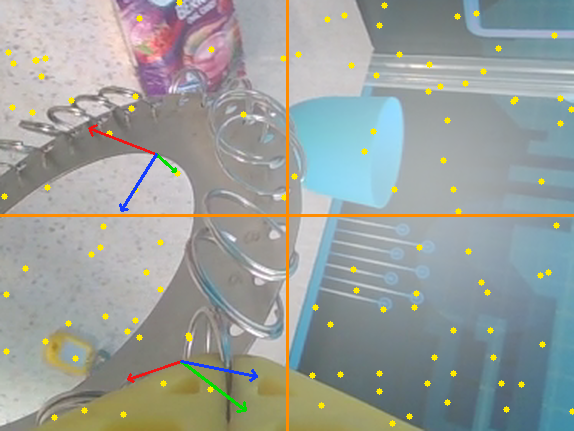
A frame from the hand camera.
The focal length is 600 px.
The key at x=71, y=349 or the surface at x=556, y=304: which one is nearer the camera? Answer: The key at x=71, y=349.
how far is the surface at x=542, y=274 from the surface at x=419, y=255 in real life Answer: 15.4 centimetres.
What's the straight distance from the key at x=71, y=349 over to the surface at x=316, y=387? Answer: 37.2 centimetres.
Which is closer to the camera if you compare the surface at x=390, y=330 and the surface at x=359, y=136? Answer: The surface at x=359, y=136.
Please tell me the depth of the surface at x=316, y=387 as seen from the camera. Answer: 8.1 centimetres.
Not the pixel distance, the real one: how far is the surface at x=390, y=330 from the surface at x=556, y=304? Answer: 20.6 centimetres.
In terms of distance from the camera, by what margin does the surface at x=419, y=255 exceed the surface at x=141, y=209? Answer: 40.5 centimetres.
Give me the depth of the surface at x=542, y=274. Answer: 80.7 centimetres.
